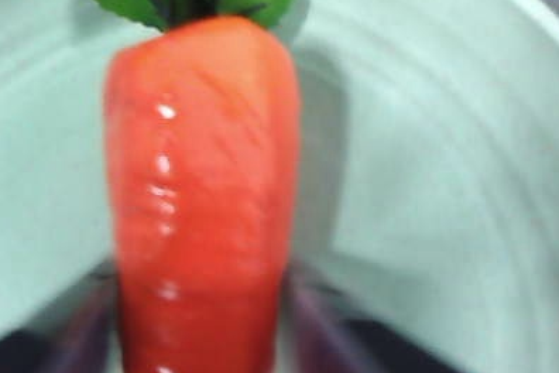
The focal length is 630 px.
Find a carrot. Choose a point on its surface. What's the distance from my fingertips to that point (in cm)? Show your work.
Where the fingertips would meet: pixel (202, 270), depth ≈ 13.4 cm
Carrot: pixel (202, 96), depth ≈ 11.1 cm
Ahead = object depth - fingertip depth = 11.1 - 13.4 = -2.3 cm
Right of the fingertips ≈ 0.0 cm
Down from the fingertips ≈ -3.5 cm
Straight-line distance = √(ahead² + right² + down²) = √((-2.3)² + 0.0² + (-3.5)²) = 4.2 cm
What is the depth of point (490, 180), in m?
0.135
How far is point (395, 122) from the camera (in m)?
0.141
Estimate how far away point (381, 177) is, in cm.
13.9
